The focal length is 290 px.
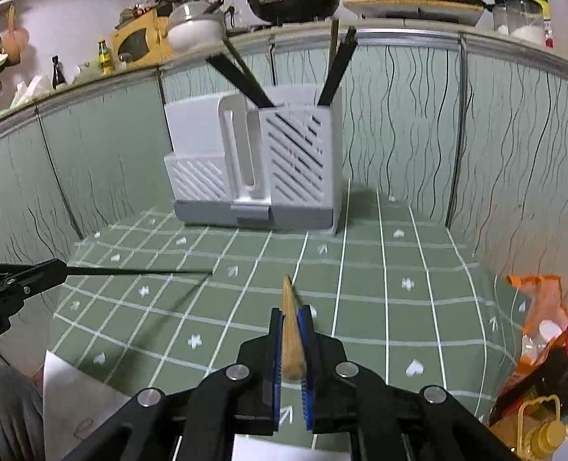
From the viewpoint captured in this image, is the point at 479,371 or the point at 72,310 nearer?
the point at 479,371

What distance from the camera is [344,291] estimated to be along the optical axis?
275 millimetres

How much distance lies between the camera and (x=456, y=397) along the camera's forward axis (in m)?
0.161

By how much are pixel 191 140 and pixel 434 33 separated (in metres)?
0.515

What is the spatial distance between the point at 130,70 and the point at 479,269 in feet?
3.315

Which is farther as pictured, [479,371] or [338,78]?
[338,78]

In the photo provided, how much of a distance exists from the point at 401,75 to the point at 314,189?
39.2 centimetres

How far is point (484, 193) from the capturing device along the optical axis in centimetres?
51.6

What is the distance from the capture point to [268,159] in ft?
1.080

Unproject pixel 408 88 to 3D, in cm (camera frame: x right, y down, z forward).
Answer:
(26.2, -30.7, 51.1)

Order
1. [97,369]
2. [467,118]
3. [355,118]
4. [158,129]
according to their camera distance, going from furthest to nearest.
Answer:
[158,129], [355,118], [467,118], [97,369]

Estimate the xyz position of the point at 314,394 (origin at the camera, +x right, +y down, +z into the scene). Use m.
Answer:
(0.009, 0.047, 0.071)

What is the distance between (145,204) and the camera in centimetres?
90.5

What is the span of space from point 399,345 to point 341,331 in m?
0.053

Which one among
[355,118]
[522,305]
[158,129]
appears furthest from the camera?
[158,129]

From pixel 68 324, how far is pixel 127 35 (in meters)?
1.342

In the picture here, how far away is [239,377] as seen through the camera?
75 mm

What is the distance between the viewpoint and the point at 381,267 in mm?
300

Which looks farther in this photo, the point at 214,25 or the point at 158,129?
the point at 158,129

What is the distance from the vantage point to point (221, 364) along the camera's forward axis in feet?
0.707

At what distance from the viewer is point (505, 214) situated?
1.653 feet

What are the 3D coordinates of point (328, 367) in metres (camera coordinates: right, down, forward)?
(0.014, 0.043, 0.082)

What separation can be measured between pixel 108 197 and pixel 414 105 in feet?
2.874
